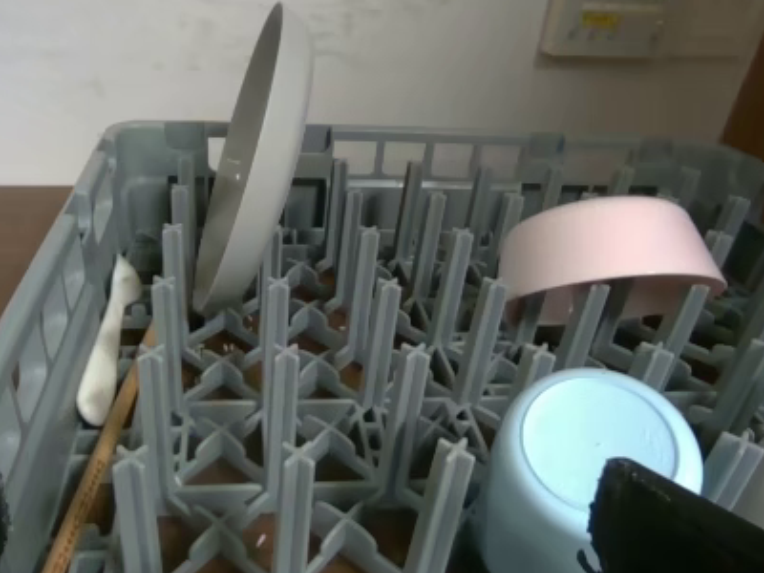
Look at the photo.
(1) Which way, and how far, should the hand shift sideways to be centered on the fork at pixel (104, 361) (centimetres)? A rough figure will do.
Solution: left by 11 cm
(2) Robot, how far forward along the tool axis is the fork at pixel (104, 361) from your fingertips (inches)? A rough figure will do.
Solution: 8 in
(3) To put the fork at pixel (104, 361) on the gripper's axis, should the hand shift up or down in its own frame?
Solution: down
